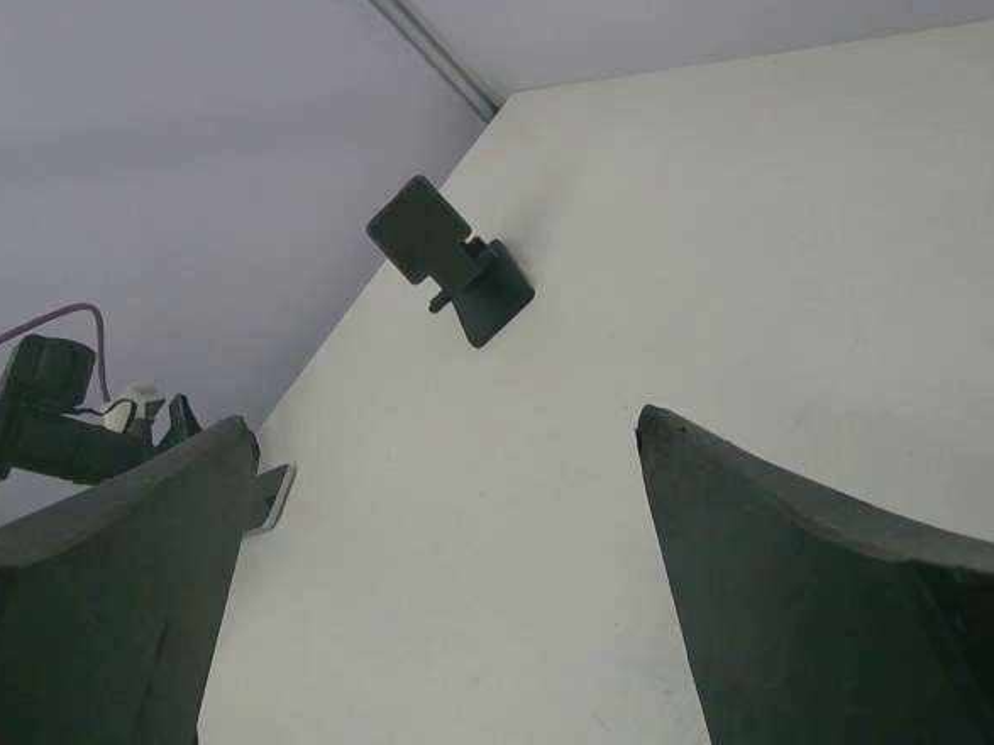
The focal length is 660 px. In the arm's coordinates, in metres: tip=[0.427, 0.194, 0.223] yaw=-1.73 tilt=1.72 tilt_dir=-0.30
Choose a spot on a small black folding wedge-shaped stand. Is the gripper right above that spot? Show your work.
Small black folding wedge-shaped stand: pixel (420, 232)
Spot straight below the gripper: (825, 711)
Error right in the image ≈ -0.129 m
Error up in the image ≈ 0.376 m
Image right, in the arm's axes = (cos(yaw), sin(yaw)) = (cos(-1.73), sin(-1.73)) = (-0.159, -0.987)
Image up, in the arm's axes = (-sin(yaw), cos(yaw)) = (0.987, -0.159)
Move = error right × image right + error up × image up = -0.129 × (-0.159, -0.987) + 0.376 × (0.987, -0.159) = (0.392, 0.068) m
Target = tip + move = (0.427, 0.194) + (0.392, 0.068) = (0.819, 0.262) m
Length of the move = √(0.392² + 0.068²) = 0.398 m
Lined up (within 0.02 m)? 0.398 ≥ 0.02, so no
